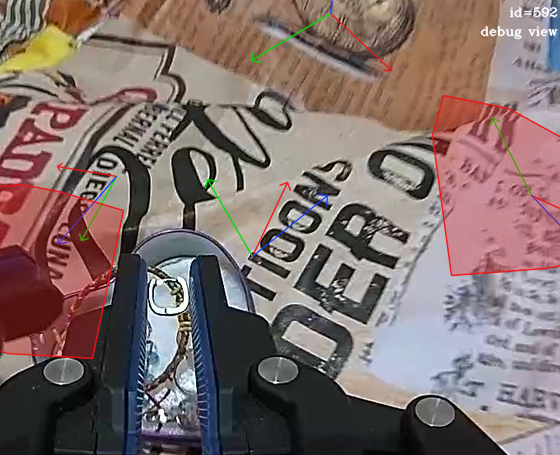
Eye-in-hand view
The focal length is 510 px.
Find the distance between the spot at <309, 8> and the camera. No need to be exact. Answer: 44 cm
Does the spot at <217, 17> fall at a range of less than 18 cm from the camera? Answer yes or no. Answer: no
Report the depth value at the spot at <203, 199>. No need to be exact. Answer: 29 cm
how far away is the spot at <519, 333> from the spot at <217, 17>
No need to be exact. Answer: 36 cm
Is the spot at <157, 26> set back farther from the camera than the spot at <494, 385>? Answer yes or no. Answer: yes
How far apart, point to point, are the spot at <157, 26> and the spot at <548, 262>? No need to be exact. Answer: 38 cm
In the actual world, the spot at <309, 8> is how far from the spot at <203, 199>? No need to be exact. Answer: 25 cm
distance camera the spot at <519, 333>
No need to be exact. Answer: 23 cm
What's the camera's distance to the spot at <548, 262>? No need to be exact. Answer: 26 cm
